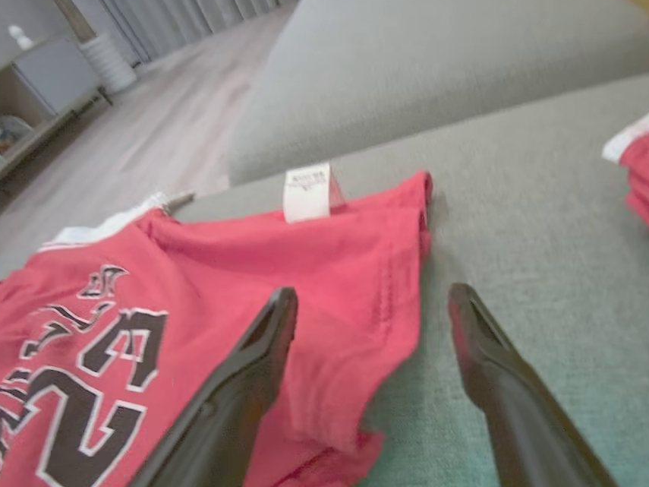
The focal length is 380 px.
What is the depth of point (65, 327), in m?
0.230
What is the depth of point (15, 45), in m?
2.235
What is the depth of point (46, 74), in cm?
205.9
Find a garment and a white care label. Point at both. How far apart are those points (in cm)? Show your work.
Garment: pixel (30, 413), depth ≈ 17.2 cm
White care label: pixel (310, 193), depth ≈ 19.6 cm
Gap across the image ≈ 16.9 cm
Depth gap = 19.6 - 17.2 = 2.4 cm
Total distance = √(gap across the image² + depth gap²) = √(16.9² + 2.4²) = 17.1 cm
